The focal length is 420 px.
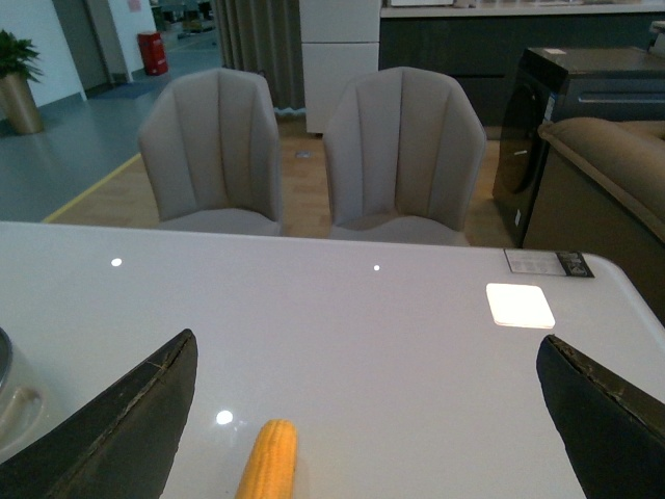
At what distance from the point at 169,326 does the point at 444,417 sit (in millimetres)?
412

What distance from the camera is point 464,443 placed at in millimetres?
455

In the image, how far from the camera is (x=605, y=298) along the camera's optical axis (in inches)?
26.18

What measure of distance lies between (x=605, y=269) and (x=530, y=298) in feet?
0.61

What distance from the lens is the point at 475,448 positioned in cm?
44.9

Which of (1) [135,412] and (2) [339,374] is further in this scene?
(2) [339,374]

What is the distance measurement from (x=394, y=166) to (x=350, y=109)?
0.729 ft

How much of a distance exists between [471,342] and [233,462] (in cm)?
35.3

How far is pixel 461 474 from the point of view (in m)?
0.42

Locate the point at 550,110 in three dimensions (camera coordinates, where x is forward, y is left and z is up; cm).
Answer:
(172.7, -91.5, 60.5)

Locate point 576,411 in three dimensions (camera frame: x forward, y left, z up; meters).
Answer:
(0.086, -0.051, -0.033)

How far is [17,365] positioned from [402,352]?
1.432 ft

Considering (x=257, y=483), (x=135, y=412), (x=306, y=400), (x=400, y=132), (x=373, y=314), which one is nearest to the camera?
(x=135, y=412)

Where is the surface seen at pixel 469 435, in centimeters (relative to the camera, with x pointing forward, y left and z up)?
(46.3, -15.4, -20.4)

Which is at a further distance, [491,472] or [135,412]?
[491,472]

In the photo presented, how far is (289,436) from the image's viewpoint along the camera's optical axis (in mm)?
411

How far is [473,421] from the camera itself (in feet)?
1.57

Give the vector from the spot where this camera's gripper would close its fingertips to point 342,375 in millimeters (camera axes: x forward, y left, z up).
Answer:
(439, -5, -136)

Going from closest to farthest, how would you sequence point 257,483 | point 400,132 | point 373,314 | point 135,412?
point 135,412, point 257,483, point 373,314, point 400,132

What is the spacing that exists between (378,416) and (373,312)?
19.2 cm

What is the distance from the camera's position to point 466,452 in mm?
445

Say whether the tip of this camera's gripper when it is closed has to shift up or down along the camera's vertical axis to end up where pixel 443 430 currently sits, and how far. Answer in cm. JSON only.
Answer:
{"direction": "down", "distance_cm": 17.8}

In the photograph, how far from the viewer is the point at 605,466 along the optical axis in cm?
7.9

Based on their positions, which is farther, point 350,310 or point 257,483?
point 350,310

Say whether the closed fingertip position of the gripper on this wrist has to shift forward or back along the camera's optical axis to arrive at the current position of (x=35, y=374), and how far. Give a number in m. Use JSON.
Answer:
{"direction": "forward", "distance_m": 0.309}

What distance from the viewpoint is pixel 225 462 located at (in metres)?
0.43

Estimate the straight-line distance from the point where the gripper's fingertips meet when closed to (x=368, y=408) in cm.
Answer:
42.7
